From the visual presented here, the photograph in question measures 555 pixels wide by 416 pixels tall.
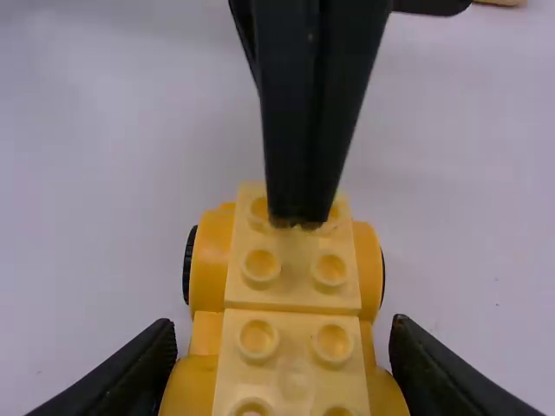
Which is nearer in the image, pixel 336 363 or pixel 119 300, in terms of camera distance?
pixel 336 363

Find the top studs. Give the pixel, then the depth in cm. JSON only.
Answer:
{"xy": [261, 266], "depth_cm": 8.3}

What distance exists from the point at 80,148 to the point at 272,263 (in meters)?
0.129

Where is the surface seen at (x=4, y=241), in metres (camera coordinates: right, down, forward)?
(-0.103, 0.011, 0.127)

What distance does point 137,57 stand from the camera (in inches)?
8.51

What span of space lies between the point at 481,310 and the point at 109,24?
0.284 metres

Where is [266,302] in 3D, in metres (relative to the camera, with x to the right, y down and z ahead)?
(-0.003, 0.021, 0.079)

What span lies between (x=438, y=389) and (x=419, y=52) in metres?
0.259

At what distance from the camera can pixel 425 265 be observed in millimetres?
138

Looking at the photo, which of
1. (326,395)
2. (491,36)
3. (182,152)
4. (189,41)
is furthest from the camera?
(491,36)

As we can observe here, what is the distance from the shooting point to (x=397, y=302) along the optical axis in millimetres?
127

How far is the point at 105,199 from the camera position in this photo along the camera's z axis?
14.4cm

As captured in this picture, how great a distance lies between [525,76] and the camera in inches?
9.80

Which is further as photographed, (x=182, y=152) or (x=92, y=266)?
(x=182, y=152)

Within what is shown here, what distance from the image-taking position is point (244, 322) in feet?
0.255

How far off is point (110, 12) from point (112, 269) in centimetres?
22.1

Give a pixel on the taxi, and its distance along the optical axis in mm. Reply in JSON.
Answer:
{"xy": [293, 298], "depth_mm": 79}

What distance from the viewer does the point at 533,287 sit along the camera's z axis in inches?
5.37

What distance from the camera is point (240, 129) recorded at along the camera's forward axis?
181 mm
